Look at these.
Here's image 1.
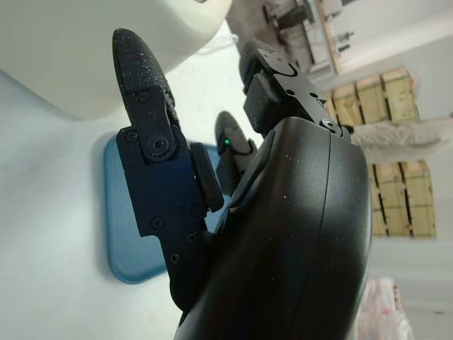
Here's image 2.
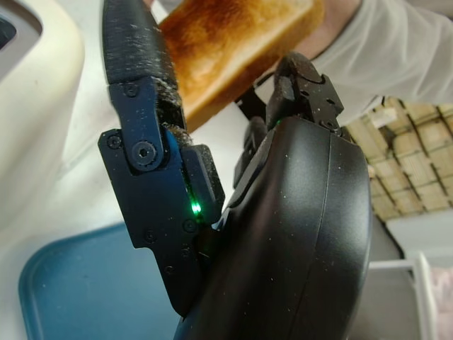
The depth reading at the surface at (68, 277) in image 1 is 18cm.
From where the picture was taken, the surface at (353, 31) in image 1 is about 323cm away.
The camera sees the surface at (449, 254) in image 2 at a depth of 299cm.
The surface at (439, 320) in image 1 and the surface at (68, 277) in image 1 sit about 473cm from each other.
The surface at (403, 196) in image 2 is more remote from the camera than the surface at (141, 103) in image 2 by 306cm.
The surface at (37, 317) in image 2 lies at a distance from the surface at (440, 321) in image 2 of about 161cm.
